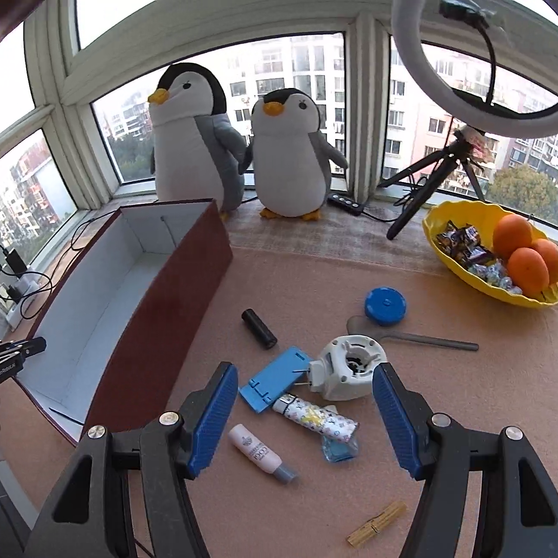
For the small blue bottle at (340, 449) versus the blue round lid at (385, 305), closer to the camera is the small blue bottle.
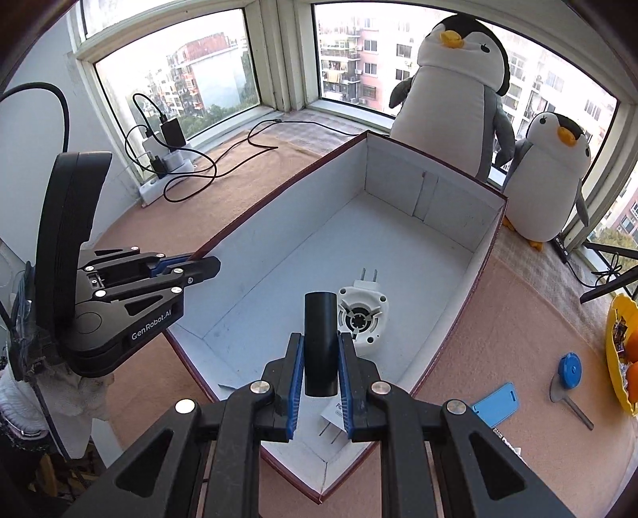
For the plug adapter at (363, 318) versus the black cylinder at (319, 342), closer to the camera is the black cylinder.
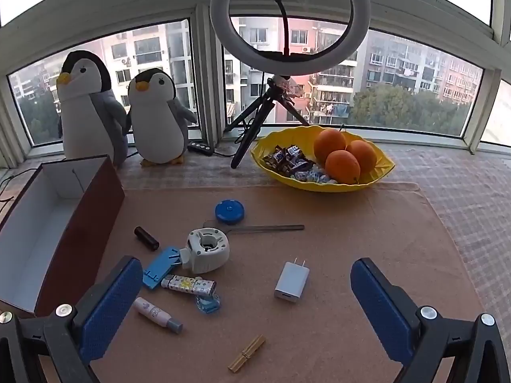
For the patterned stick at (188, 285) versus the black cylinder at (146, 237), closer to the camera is the patterned stick.
